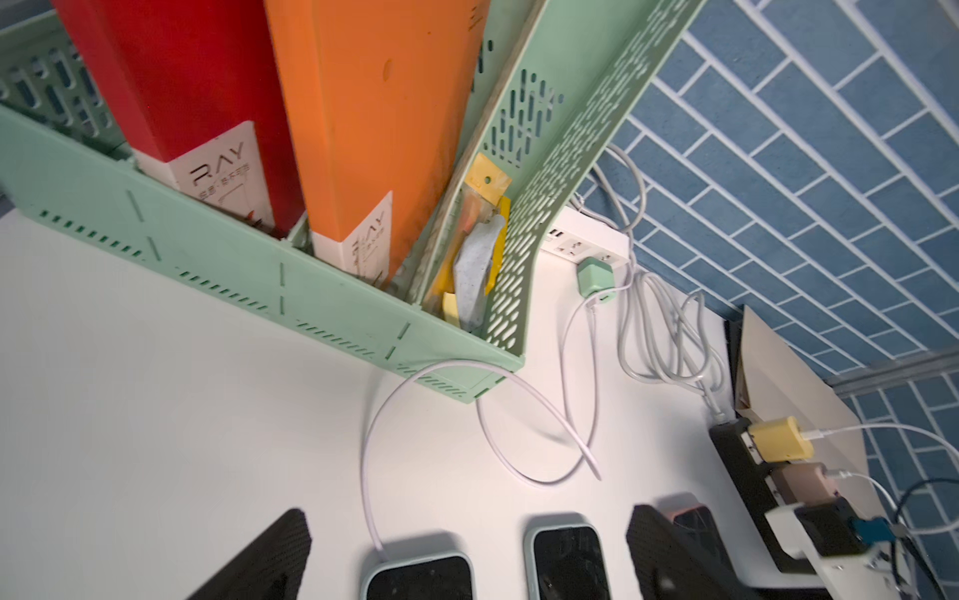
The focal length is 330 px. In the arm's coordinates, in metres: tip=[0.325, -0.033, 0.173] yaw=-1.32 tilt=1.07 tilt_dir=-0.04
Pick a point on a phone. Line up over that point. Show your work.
Phone: at (567, 569)
Going straight down, the gripper lands at: (355, 523)
Offset right in the picture ≈ 0.168 m
Offset up in the picture ≈ -0.030 m
Picture right, in the arm's axes = (cos(yaw), sin(yaw)) = (cos(-1.32), sin(-1.32)) = (0.248, -0.969)
Picture up, in the arm's axes = (-sin(yaw), cos(yaw)) = (0.969, 0.248)
Move = offset right × picture right + offset up × picture up = 0.168 × (0.248, -0.969) + (-0.030) × (0.969, 0.248) = (0.013, -0.170) m
Goal = tip + move = (0.325, -0.033) + (0.013, -0.170) = (0.338, -0.203) m
Distance to move = √(0.013² + (-0.170)²) = 0.170 m
Already lined up (within 0.02 m)? 0.170 ≥ 0.02, so no
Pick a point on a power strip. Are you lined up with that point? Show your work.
Power strip: at (581, 238)
Going straight down, the gripper lands at: (355, 523)
Offset right in the picture ≈ 0.215 m
Offset up in the picture ≈ 0.283 m
Picture right, in the arm's axes = (cos(yaw), sin(yaw)) = (cos(-1.32), sin(-1.32)) = (0.248, -0.969)
Picture up, in the arm's axes = (-sin(yaw), cos(yaw)) = (0.969, 0.248)
Move = offset right × picture right + offset up × picture up = 0.215 × (0.248, -0.969) + 0.283 × (0.969, 0.248) = (0.328, -0.138) m
Goal = tip + move = (0.325, -0.033) + (0.328, -0.138) = (0.653, -0.171) m
Distance to move = √(0.328² + (-0.138)²) = 0.356 m
Lined up (within 0.02 m)? 0.356 ≥ 0.02, so no
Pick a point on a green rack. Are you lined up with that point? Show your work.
Green rack: at (81, 190)
Going straight down, the gripper lands at: (355, 523)
Offset right in the picture ≈ -0.181 m
Offset up in the picture ≈ 0.148 m
Picture right, in the arm's axes = (cos(yaw), sin(yaw)) = (cos(-1.32), sin(-1.32)) = (0.248, -0.969)
Picture up, in the arm's axes = (-sin(yaw), cos(yaw)) = (0.969, 0.248)
Move = offset right × picture right + offset up × picture up = -0.181 × (0.248, -0.969) + 0.148 × (0.969, 0.248) = (0.099, 0.212) m
Goal = tip + move = (0.325, -0.033) + (0.099, 0.212) = (0.424, 0.179) m
Distance to move = √(0.099² + 0.212²) = 0.234 m
Lined up (within 0.02 m)? 0.234 ≥ 0.02, so no
